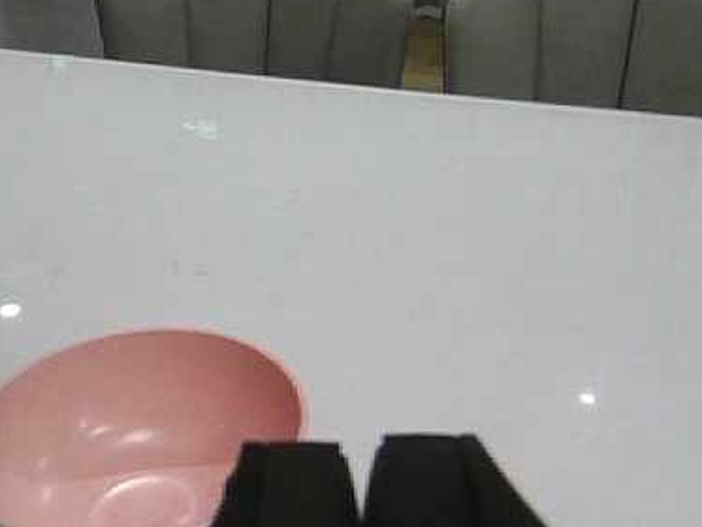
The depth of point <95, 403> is 41 cm.
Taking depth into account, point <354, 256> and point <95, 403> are 24 cm apart.
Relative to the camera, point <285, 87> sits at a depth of 91 cm.
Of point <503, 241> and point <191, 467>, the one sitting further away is point <503, 241>.
